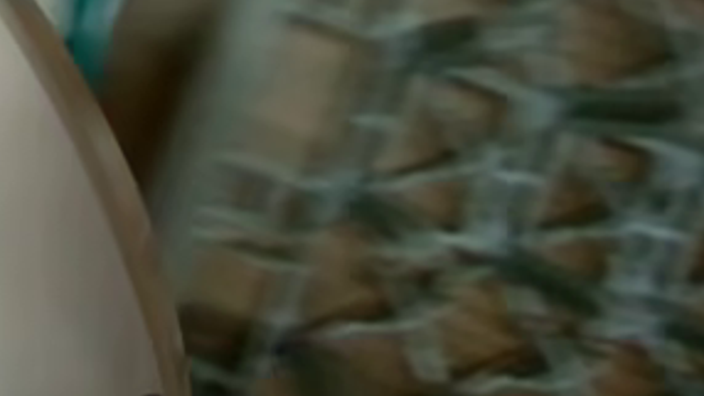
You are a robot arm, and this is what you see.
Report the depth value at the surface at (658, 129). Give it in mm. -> That's 290 mm.
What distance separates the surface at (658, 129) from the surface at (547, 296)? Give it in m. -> That's roughly 0.07 m.
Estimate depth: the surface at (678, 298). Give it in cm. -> Around 30 cm.
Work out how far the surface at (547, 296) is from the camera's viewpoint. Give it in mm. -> That's 290 mm.
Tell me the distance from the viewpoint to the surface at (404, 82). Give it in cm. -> Its depth is about 27 cm.
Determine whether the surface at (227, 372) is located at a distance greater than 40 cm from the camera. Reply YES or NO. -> NO
